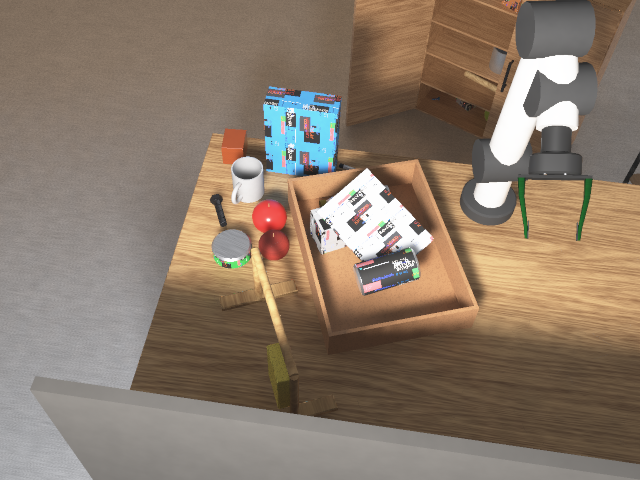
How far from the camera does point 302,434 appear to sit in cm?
94.6

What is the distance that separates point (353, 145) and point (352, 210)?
145.8cm

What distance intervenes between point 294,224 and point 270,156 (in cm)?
17.6

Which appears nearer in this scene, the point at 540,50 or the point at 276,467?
the point at 276,467

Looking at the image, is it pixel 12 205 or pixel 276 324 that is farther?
pixel 12 205

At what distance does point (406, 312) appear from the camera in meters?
1.475

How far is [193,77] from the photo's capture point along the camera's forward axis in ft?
10.275

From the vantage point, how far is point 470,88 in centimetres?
290.6

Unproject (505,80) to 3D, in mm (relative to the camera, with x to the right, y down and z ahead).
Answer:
(677, -582, 2628)

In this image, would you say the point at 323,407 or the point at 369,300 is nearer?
the point at 323,407

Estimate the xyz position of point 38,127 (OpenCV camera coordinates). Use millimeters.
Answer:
(-1144, -457, 2929)

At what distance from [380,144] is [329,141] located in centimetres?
137.1

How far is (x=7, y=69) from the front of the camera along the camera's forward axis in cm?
313.1

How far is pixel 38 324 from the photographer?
2.394 metres

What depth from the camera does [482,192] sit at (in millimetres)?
1580

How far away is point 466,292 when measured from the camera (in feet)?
4.708

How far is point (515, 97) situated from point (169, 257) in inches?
61.34
